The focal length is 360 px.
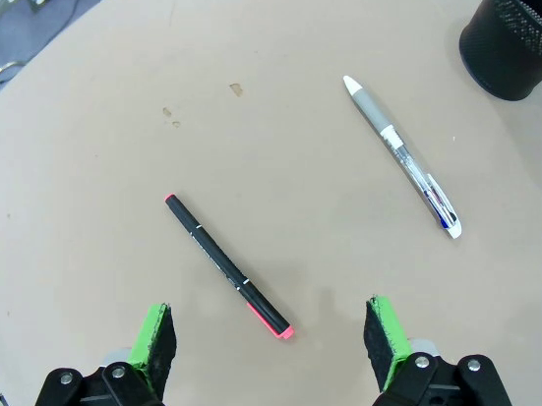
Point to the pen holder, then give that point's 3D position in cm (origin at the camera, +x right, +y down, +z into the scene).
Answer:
[519, 29], at (16.0, -11.1, 16.8)

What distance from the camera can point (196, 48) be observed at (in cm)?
27.7

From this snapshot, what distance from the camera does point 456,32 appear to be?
255mm

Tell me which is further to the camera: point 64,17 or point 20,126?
point 64,17

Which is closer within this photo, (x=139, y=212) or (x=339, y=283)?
(x=339, y=283)

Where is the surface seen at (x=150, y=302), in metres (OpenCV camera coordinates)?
(-0.090, 0.075, 0.252)

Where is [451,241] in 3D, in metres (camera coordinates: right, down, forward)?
(0.131, 0.027, 0.233)

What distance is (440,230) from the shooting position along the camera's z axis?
236mm

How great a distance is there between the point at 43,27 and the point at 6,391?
5.935ft

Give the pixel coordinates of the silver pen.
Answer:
[402,154]

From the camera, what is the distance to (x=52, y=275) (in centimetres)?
26.4

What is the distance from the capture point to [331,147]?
25.3cm

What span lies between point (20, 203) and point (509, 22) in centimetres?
42.1

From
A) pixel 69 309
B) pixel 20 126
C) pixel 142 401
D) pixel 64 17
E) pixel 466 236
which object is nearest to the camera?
pixel 142 401

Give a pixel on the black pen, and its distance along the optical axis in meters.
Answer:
(225,265), 0.240 meters

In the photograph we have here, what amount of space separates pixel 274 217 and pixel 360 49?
150 mm

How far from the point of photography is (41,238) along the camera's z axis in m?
0.270

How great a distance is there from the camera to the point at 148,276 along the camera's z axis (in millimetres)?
255

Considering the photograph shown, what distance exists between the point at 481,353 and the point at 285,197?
191mm

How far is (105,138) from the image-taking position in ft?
0.903
